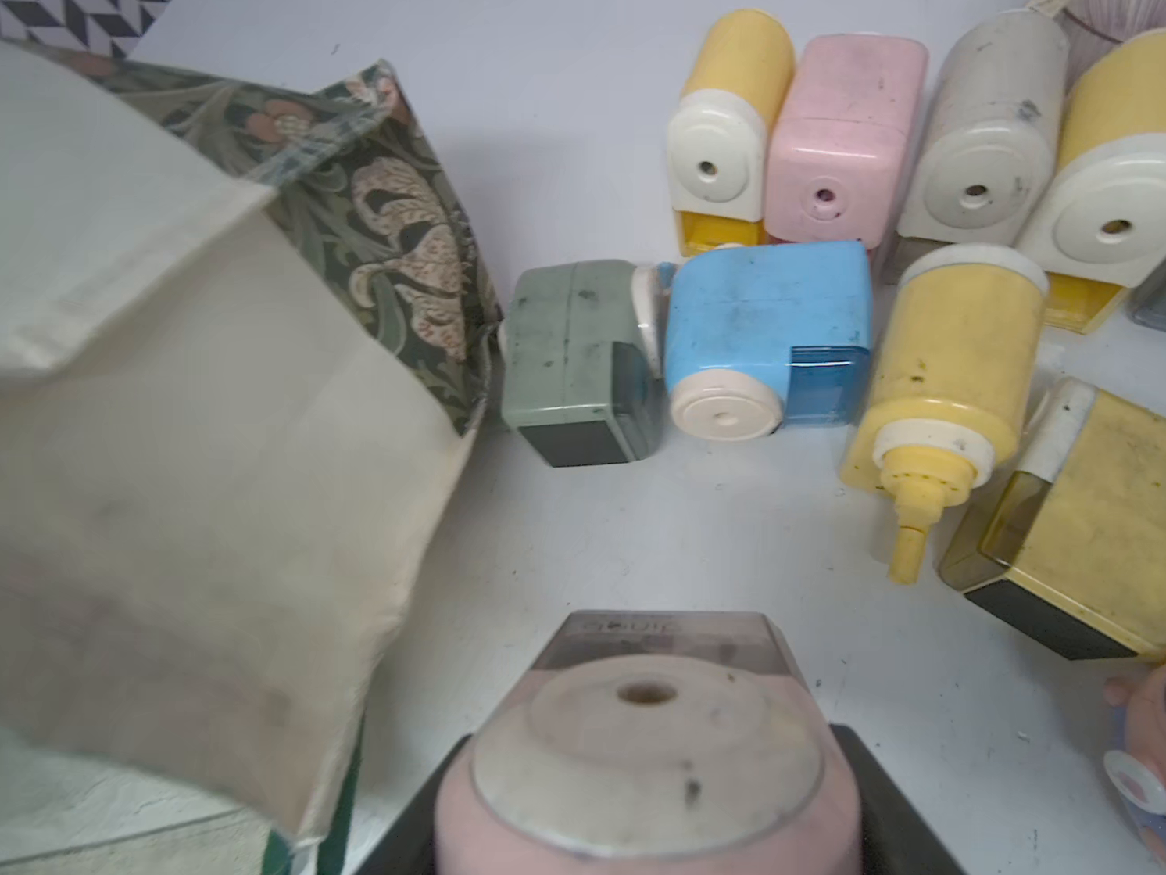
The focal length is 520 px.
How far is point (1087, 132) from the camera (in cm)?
18.6
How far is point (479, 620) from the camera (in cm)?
24.4
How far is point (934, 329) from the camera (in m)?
0.173
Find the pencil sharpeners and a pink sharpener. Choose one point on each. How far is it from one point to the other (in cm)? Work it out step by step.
Pencil sharpeners: pixel (767, 316), depth ≈ 20.4 cm
Pink sharpener: pixel (636, 786), depth ≈ 6.1 cm
Difference across the image ≈ 10.6 cm
Depth difference = 20.4 − 6.1 = 14.3 cm
Distance = √(difference across the image² + depth difference²) = √(10.6² + 14.3²) = 17.8 cm
